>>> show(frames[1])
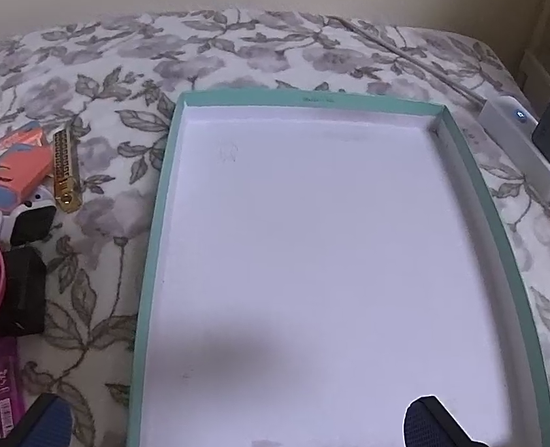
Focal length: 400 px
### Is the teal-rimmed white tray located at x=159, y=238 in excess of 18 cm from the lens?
yes

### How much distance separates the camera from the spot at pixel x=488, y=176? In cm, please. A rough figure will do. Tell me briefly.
32 cm or so.

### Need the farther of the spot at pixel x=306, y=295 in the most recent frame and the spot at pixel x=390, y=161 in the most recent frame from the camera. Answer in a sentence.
The spot at pixel x=390, y=161 in the most recent frame is more distant.

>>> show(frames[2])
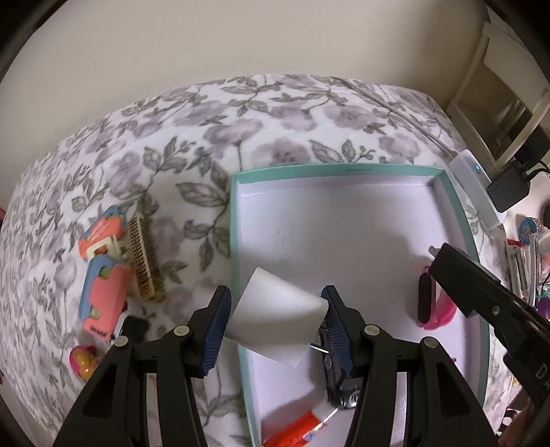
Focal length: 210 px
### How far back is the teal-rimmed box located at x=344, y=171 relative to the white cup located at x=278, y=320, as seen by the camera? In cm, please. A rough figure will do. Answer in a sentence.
The teal-rimmed box located at x=344, y=171 is 8 cm farther back.

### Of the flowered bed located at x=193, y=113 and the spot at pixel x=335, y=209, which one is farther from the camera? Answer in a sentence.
The flowered bed located at x=193, y=113 lies farther out.

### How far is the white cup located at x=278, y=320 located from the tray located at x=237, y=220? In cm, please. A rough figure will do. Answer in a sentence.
My estimate is 9 cm.

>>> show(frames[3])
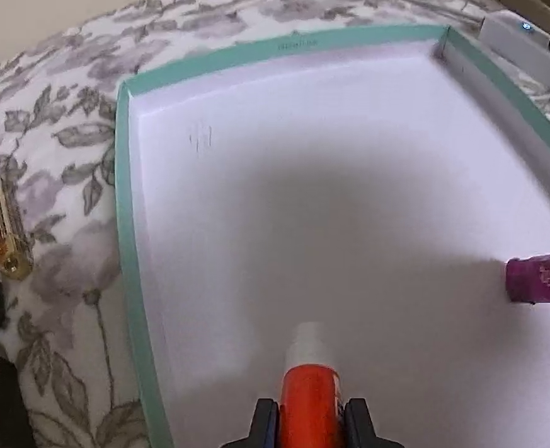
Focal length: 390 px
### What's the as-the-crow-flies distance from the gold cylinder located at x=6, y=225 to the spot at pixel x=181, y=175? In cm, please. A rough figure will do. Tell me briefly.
Just about 11 cm.

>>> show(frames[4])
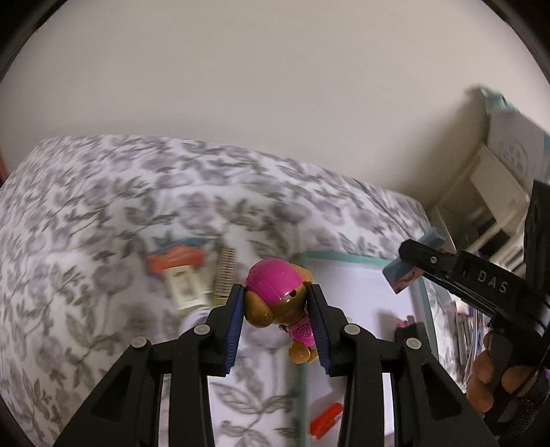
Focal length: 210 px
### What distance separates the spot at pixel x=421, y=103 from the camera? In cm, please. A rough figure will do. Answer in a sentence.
It's 32 cm away.

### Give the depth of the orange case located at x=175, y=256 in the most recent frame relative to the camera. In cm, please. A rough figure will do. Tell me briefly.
Roughly 23 cm from the viewpoint.

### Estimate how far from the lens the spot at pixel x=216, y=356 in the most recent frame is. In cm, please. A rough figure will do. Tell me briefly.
Estimated at 7 cm.

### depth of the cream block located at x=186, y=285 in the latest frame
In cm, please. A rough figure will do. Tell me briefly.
Roughly 21 cm.

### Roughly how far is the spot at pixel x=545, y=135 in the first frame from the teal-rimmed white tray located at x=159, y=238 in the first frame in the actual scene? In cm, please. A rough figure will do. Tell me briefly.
Roughly 33 cm in a straight line.

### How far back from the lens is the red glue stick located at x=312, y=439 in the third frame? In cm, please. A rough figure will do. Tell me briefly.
Depth: 9 cm.

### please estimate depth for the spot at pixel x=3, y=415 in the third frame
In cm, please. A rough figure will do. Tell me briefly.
12 cm from the camera.

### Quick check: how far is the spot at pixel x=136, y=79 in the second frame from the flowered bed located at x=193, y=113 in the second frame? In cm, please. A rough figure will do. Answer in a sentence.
I'd say 19 cm.

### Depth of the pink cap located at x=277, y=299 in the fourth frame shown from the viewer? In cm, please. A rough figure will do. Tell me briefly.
Looks like 11 cm.

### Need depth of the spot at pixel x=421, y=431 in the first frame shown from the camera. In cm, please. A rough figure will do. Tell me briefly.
Close to 9 cm.

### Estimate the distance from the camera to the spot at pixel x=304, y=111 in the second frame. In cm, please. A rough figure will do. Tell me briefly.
Estimated at 24 cm.

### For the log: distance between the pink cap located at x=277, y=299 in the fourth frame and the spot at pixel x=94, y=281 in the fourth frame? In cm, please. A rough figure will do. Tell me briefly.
26 cm

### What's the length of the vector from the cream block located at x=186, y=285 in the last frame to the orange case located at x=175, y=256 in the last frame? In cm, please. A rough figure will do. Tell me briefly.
About 4 cm apart.

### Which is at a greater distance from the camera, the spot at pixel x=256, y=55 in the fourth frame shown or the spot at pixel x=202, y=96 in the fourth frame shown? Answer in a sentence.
The spot at pixel x=202, y=96 in the fourth frame shown is further away.

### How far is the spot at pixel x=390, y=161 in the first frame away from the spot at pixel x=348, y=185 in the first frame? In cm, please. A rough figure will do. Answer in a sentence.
It comes to 5 cm.

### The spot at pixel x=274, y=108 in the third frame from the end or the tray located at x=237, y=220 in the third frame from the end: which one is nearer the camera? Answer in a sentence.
The tray located at x=237, y=220 in the third frame from the end is the nearer one.

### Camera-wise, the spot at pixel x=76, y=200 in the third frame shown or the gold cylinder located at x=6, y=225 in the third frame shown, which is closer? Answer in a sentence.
The gold cylinder located at x=6, y=225 in the third frame shown is closer.

